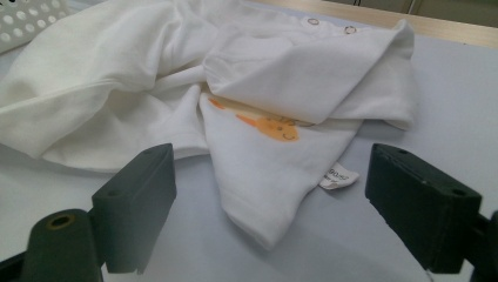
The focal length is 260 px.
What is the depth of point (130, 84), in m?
0.184
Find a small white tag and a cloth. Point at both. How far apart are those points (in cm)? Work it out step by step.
Small white tag: pixel (340, 178), depth ≈ 15.9 cm
Cloth: pixel (241, 82), depth ≈ 18.8 cm
Gap across the image ≈ 9.1 cm
Depth gap = 18.8 - 15.9 = 2.9 cm
Total distance = √(gap across the image² + depth gap²) = √(9.1² + 2.9²) = 9.6 cm
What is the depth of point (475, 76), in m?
0.218
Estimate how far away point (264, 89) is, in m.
0.189
